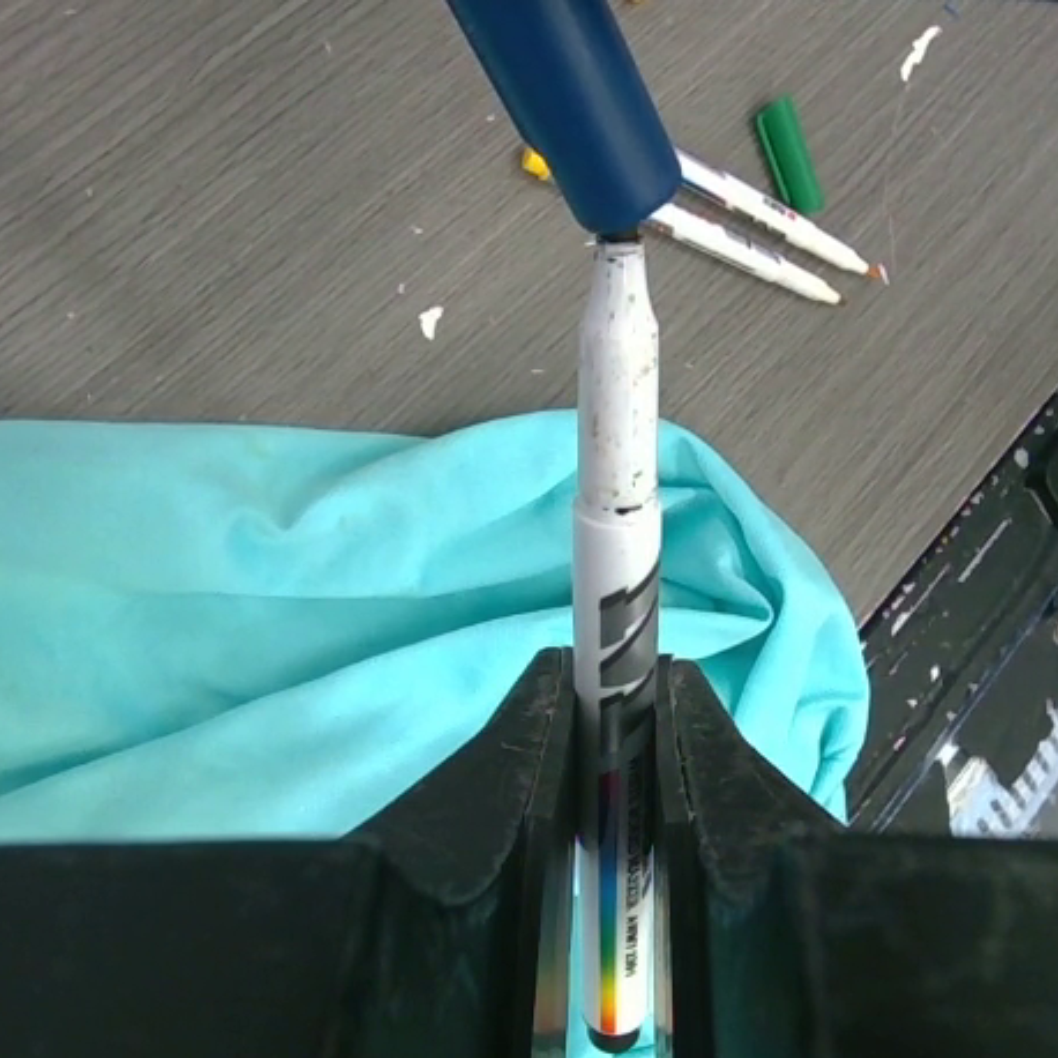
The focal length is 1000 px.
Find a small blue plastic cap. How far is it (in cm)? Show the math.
Position in the image: (550, 45)
Endpoints: (518, 127), (634, 64)
Size in pixels = √((634 − 518)² + (127 − 64)²) = 132 px
Actual size ≈ 1.1 cm
Distance = focal length × actual size / size in pixels = 1000 × 1.1 / 132 = 8.3 cm
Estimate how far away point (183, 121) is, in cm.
26.9
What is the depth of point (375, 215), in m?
0.295
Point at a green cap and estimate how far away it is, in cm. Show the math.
Position in the image: (781, 139)
Endpoints: (771, 105), (807, 213)
Size in pixels = √((807 − 771)² + (213 − 105)²) = 114 px
Actual size ≈ 3.9 cm
Distance = focal length × actual size / size in pixels = 1000 × 3.9 / 114 = 34.2 cm
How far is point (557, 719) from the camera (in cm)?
11.3
